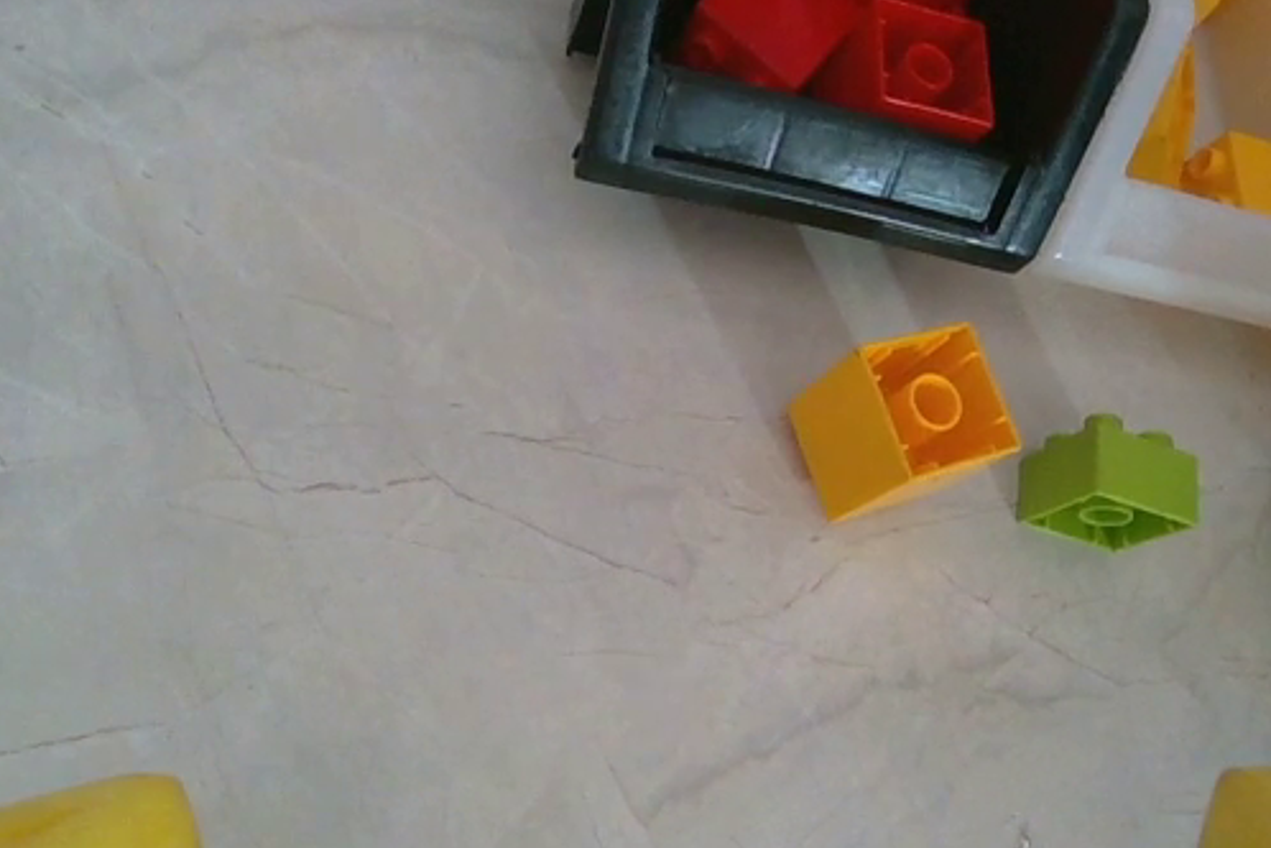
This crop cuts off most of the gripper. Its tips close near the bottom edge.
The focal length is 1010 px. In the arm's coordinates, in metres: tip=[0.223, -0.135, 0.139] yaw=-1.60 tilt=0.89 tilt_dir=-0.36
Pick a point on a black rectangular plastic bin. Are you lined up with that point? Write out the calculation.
Black rectangular plastic bin: pixel (782, 151)
Spot straight below the gripper: (471, 832)
Error right in the picture ≈ 0.054 m
Error up in the picture ≈ 0.147 m
Picture right, in the arm's axes = (cos(yaw), sin(yaw)) = (cos(-1.60), sin(-1.60)) = (-0.029, -1.000)
Picture up, in the arm's axes = (-sin(yaw), cos(yaw)) = (1.000, -0.029)
Move = error right × picture right + error up × picture up = 0.054 × (-0.029, -1.000) + 0.147 × (1.000, -0.029) = (0.145, -0.058) m
Target = tip + move = (0.223, -0.135) + (0.145, -0.058) = (0.368, -0.193) m
Distance to move = √(0.145² + (-0.058)²) = 0.156 m
Lined up (within 0.02 m)? 0.156 ≥ 0.02, so no
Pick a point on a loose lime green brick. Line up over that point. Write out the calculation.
Loose lime green brick: pixel (1108, 484)
Spot straight below the gripper: (471, 832)
Error right in the picture ≈ 0.141 m
Error up in the picture ≈ 0.077 m
Picture right, in the arm's axes = (cos(yaw), sin(yaw)) = (cos(-1.60), sin(-1.60)) = (-0.029, -1.000)
Picture up, in the arm's axes = (-sin(yaw), cos(yaw)) = (1.000, -0.029)
Move = error right × picture right + error up × picture up = 0.141 × (-0.029, -1.000) + 0.077 × (1.000, -0.029) = (0.073, -0.143) m
Target = tip + move = (0.223, -0.135) + (0.073, -0.143) = (0.296, -0.278) m
Distance to move = √(0.073² + (-0.143)²) = 0.161 m
Lined up to begin with (within 0.02 m)? 0.161 ≥ 0.02, so no
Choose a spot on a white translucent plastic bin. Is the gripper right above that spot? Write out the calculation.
White translucent plastic bin: pixel (1216, 279)
Spot straight below the gripper: (471, 832)
Error right in the picture ≈ 0.183 m
Error up in the picture ≈ 0.137 m
Picture right, in the arm's axes = (cos(yaw), sin(yaw)) = (cos(-1.60), sin(-1.60)) = (-0.029, -1.000)
Picture up, in the arm's axes = (-sin(yaw), cos(yaw)) = (1.000, -0.029)
Move = error right × picture right + error up × picture up = 0.183 × (-0.029, -1.000) + 0.137 × (1.000, -0.029) = (0.132, -0.187) m
Target = tip + move = (0.223, -0.135) + (0.132, -0.187) = (0.355, -0.322) m
Distance to move = √(0.132² + (-0.187)²) = 0.229 m
Lined up (within 0.02 m)? 0.229 ≥ 0.02, so no
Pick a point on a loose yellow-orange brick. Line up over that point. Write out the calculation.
Loose yellow-orange brick: pixel (904, 425)
Spot straight below the gripper: (471, 832)
Error right in the picture ≈ 0.082 m
Error up in the picture ≈ 0.082 m
Picture right, in the arm's axes = (cos(yaw), sin(yaw)) = (cos(-1.60), sin(-1.60)) = (-0.029, -1.000)
Picture up, in the arm's axes = (-sin(yaw), cos(yaw)) = (1.000, -0.029)
Move = error right × picture right + error up × picture up = 0.082 × (-0.029, -1.000) + 0.082 × (1.000, -0.029) = (0.080, -0.084) m
Target = tip + move = (0.223, -0.135) + (0.080, -0.084) = (0.303, -0.219) m
Distance to move = √(0.080² + (-0.084)²) = 0.116 m
Lined up to begin with (within 0.02 m)? 0.116 ≥ 0.02, so no
